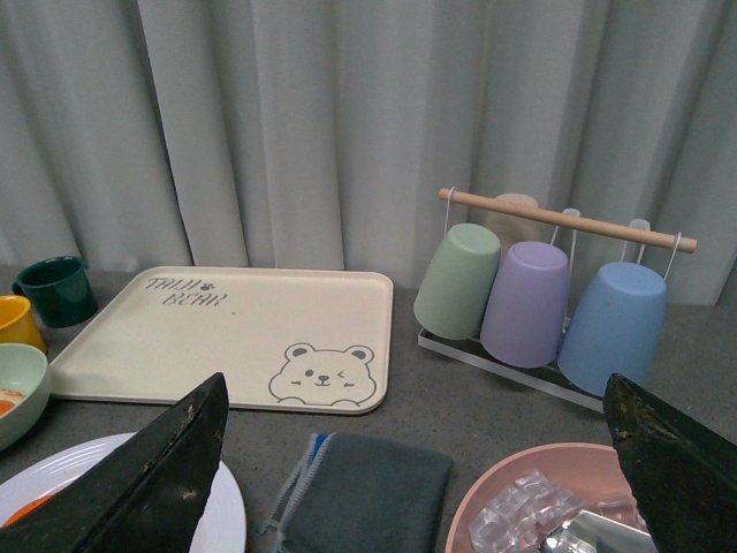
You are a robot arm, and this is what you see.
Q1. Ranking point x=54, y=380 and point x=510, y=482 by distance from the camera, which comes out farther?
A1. point x=54, y=380

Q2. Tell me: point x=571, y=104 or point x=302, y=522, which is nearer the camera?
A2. point x=302, y=522

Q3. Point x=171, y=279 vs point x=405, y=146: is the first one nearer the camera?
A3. No

